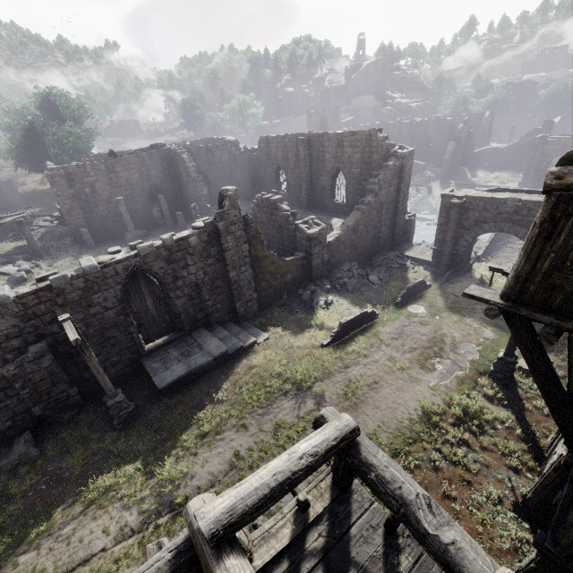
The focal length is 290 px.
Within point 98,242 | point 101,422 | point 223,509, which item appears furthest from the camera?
point 98,242

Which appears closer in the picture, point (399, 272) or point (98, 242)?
point (399, 272)

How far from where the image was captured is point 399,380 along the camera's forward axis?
11.4 meters

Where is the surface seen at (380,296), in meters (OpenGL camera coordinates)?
(5.81, -0.63, -17.62)

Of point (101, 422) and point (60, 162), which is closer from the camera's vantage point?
point (101, 422)

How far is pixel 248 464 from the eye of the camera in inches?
351

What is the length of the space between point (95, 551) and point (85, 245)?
24.7 metres

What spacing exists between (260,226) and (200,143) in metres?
25.8

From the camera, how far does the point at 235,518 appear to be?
10.2 ft

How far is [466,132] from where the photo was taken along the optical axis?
153 feet

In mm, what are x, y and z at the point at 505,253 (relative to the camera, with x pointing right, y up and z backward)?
(19567, 2921, -25609)

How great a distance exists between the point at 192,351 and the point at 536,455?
1285 centimetres

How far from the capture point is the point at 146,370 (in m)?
12.4

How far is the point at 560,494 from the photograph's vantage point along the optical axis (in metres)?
5.52

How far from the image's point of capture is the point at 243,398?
435 inches

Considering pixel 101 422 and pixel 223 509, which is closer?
pixel 223 509

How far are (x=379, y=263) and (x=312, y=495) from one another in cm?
1801

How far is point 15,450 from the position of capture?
10.0 metres

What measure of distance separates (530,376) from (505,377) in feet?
4.47

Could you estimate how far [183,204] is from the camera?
100 feet

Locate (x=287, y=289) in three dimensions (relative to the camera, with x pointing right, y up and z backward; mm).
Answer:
(82, -192, -17562)

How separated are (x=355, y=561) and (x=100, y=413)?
10.6 meters

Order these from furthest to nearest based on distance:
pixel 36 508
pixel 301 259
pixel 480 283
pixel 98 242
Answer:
pixel 98 242 > pixel 480 283 > pixel 301 259 > pixel 36 508
